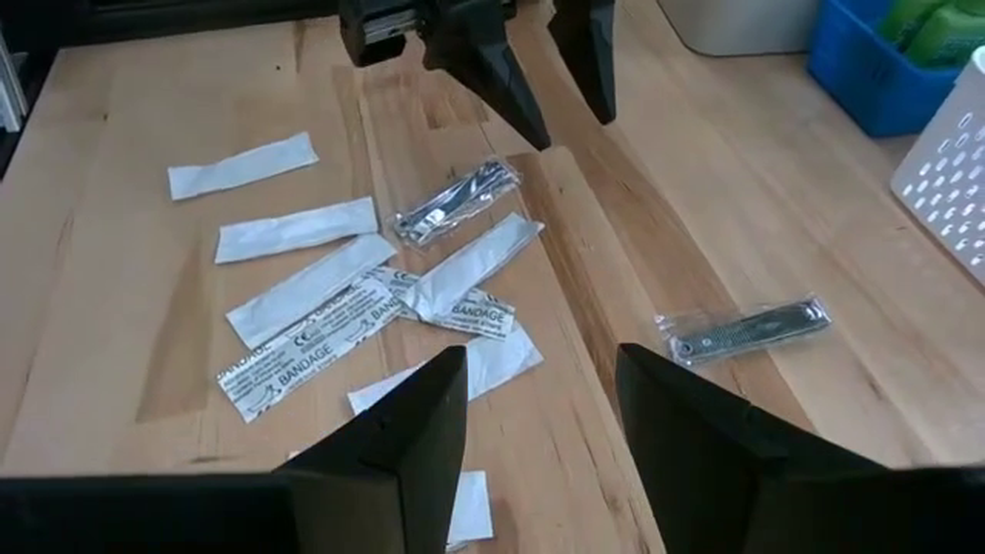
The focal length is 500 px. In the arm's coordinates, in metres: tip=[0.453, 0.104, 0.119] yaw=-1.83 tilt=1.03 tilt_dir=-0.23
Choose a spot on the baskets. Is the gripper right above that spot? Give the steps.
Baskets: pixel (888, 74)
Where the gripper would land: (539, 507)
Gap right in the picture ≈ 0.235 m
Gap up in the picture ≈ 0.250 m
Picture right, in the arm's axes = (cos(yaw), sin(yaw)) = (cos(-1.83), sin(-1.83)) = (-0.256, -0.967)
Picture up, in the arm's axes = (-sin(yaw), cos(yaw)) = (0.967, -0.256)
Move = gap right × picture right + gap up × picture up = 0.235 × (-0.256, -0.967) + 0.250 × (0.967, -0.256) = (0.182, -0.291) m
Target = tip + move = (0.453, 0.104) + (0.182, -0.291) = (0.635, -0.187) m
Length of the move = √(0.182² + (-0.291)²) = 0.343 m
Lined up (within 0.02 m)? 0.343 ≥ 0.02, so no
